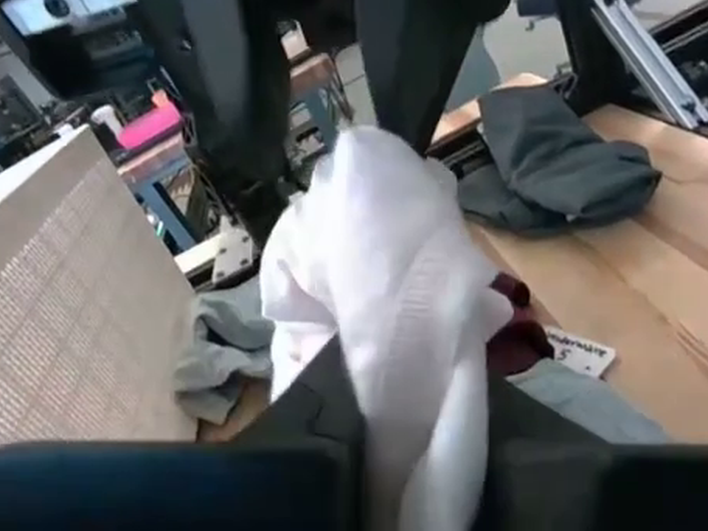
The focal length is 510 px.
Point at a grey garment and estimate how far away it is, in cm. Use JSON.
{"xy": [562, 182], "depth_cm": 36.3}
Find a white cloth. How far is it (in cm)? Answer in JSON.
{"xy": [376, 272], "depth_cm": 8.0}
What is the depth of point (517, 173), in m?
0.404
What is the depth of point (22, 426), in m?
0.229
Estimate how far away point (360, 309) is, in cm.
7.9
